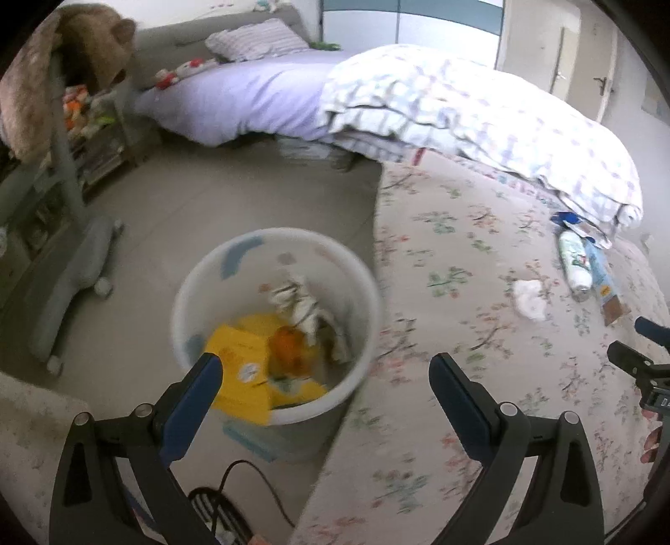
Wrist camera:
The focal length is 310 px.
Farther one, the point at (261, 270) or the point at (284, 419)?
the point at (261, 270)
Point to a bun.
I don't see any bun in this image.
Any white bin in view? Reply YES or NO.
YES
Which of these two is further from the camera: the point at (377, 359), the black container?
There isn't a black container in this view.
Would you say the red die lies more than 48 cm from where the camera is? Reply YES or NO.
I'd need a view that shows the red die, and this one doesn't.
